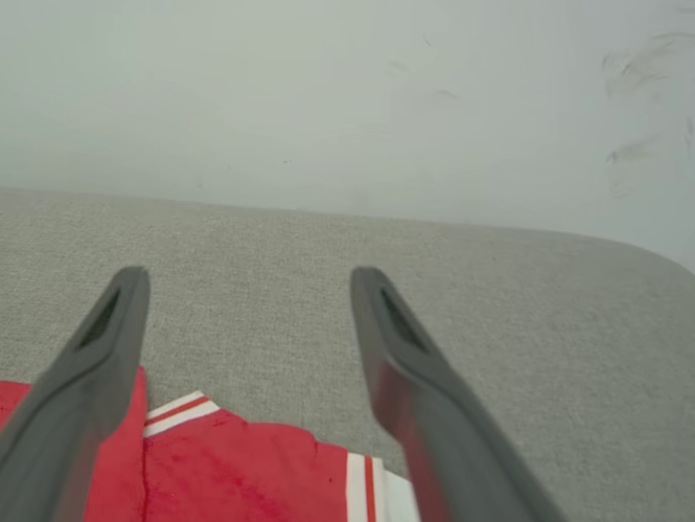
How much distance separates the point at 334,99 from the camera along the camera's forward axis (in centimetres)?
56.7

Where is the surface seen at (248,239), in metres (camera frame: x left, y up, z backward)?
(0.080, 0.018, -0.409)

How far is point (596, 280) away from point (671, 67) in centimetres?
27.6

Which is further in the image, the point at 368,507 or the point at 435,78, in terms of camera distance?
the point at 435,78

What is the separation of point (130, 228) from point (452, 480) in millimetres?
386

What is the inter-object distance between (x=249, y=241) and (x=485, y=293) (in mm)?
181

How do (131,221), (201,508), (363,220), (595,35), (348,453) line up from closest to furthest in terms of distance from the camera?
(201,508) < (348,453) < (131,221) < (363,220) < (595,35)

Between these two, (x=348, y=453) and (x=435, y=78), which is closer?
(x=348, y=453)

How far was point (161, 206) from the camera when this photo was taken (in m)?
0.448

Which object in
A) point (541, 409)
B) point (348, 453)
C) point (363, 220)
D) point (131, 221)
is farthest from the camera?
point (363, 220)

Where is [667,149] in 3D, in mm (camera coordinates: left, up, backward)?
(-337, 120, -610)

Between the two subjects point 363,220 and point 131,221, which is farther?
point 363,220

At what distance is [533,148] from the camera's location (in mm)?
604

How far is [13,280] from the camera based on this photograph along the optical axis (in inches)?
12.69

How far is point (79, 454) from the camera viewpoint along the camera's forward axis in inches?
2.67

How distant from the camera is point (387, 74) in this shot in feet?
1.816

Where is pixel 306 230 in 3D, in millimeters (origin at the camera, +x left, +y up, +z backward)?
(35, 26, -436)

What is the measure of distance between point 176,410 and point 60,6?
48.0cm

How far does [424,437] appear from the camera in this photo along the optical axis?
78mm

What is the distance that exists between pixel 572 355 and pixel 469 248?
124mm

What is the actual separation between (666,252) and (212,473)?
2.107 feet

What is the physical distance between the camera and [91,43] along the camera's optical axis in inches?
20.36

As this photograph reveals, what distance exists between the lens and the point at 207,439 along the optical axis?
0.784 ft
